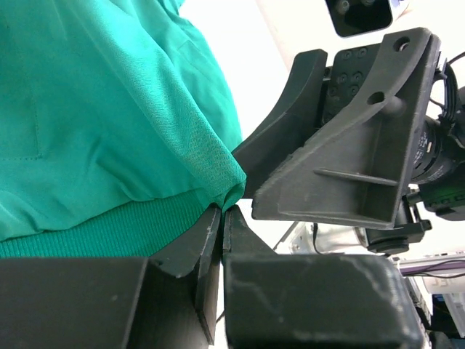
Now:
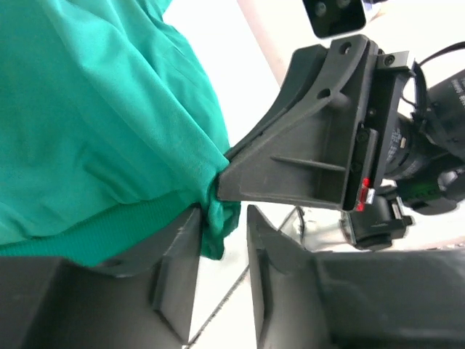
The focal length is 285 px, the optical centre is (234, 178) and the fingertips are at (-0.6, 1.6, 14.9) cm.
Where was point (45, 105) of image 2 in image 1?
[60, 96]
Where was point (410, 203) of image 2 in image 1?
[434, 208]
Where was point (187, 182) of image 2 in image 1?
[202, 182]
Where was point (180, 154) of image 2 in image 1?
[197, 154]
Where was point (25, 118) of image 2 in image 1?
[40, 109]
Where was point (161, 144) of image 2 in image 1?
[179, 143]
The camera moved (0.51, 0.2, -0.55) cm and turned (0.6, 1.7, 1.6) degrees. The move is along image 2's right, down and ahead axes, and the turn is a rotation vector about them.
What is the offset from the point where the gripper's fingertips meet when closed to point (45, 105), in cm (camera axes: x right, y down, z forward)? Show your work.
Same point in image 1: (60, 96)
Lens distortion: small
With the camera's turn undone = (60, 96) rotated by (-0.6, -1.7, -1.6) degrees = (46, 103)
Parallax in y = 103 - 105 = -2 px, too small to triangulate
Depth by eye ≈ 16.9 cm
Right of the camera ≈ -11.4 cm
Down from the camera ≈ -4.4 cm
From the fingertips = (right, down, depth) - fingertips = (-11.4, -4.4, 16.9) - (-0.6, 1.6, 14.9) = (-10.8, -6.0, 2.0) cm
Between the fingers? no
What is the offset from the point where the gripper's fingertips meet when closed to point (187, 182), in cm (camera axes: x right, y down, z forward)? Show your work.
Same point in image 1: (202, 182)
Lens distortion: small
With the camera's turn undone = (202, 182) rotated by (-0.6, -1.7, -1.6) degrees = (194, 186)
Parallax in x = 194 - 187 = 7 px, too small to triangulate
Depth by eye ≈ 14.1 cm
Right of the camera = (x - centre x) * depth / focal length = (187 - 234) * 14.1 / 285 = -2.3 cm
Down from the camera = (y - centre y) * depth / focal length = (182 - 178) * 14.1 / 285 = 0.2 cm
From the fingertips = (right, down, depth) - fingertips = (-2.3, 0.2, 14.1) - (-0.6, 1.6, 14.9) = (-1.7, -1.4, -0.8) cm
Between the fingers? maybe
